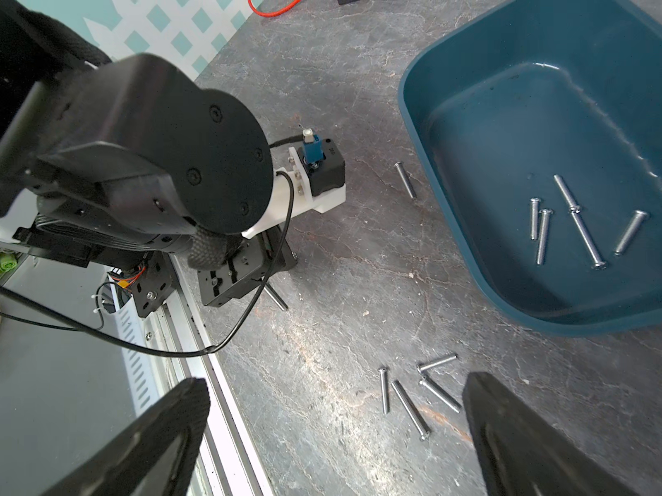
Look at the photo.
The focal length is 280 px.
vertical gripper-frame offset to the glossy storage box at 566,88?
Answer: Up: 0.09 m
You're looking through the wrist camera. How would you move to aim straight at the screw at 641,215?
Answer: Right: 0.22 m, up: 0.01 m
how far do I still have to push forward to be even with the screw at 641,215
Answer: 0.13 m
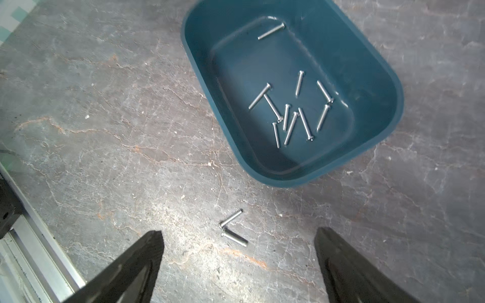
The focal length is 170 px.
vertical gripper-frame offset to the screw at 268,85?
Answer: Up: 0.05 m
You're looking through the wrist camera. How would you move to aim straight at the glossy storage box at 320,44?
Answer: Right: 0.10 m, up: 0.10 m
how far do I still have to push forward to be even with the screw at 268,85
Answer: 0.19 m
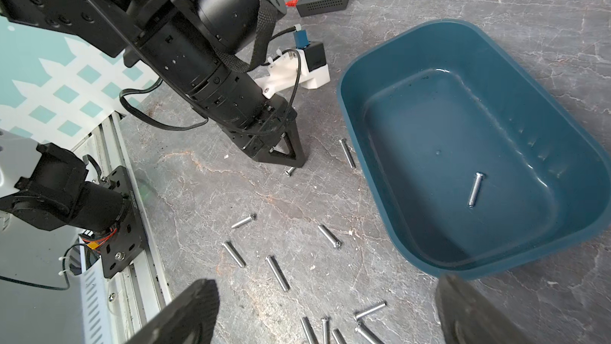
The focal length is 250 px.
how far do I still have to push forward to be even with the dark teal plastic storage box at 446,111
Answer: 0.24 m
